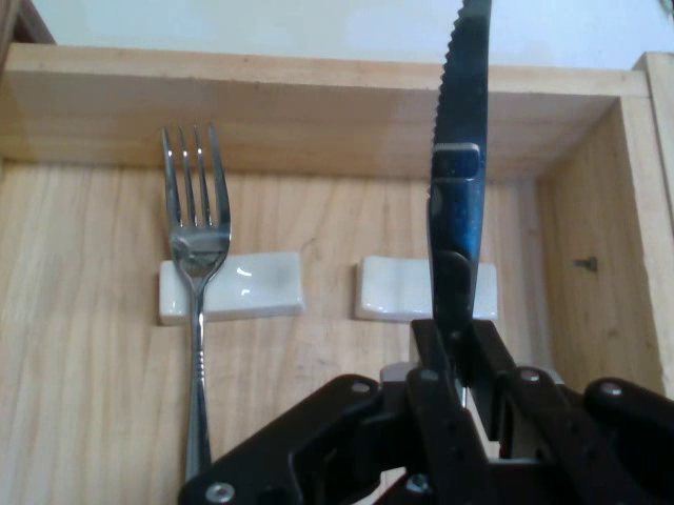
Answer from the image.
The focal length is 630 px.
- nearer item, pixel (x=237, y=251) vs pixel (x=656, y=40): pixel (x=237, y=251)
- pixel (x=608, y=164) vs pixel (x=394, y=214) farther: pixel (x=394, y=214)
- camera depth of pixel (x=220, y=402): 12.6 inches
